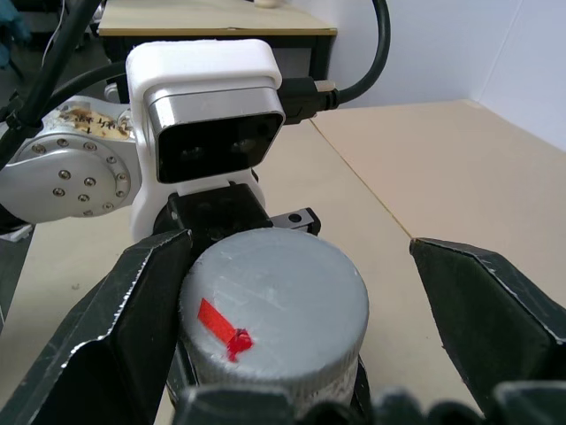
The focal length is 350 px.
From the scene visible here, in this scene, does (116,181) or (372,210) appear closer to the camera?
(116,181)

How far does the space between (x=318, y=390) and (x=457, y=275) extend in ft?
0.13

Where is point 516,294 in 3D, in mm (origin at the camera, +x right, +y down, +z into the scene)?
(43, 14, 64)

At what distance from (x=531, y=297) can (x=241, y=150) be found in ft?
0.31

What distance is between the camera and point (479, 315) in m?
0.07

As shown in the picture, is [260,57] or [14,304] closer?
[260,57]

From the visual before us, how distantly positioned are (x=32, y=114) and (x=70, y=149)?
3.5 cm

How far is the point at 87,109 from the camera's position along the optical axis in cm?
17.8

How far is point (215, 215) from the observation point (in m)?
0.14

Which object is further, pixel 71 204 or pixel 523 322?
pixel 71 204

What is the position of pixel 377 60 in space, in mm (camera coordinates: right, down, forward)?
(41, -65, 145)

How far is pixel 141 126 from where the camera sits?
0.12 metres

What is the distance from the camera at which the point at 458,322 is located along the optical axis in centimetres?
7.9

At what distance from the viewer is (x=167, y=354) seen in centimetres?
7.5

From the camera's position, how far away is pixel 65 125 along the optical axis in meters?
0.17

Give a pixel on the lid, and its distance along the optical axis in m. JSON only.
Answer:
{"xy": [273, 305], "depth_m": 0.081}

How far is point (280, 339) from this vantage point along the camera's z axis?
7.4 centimetres
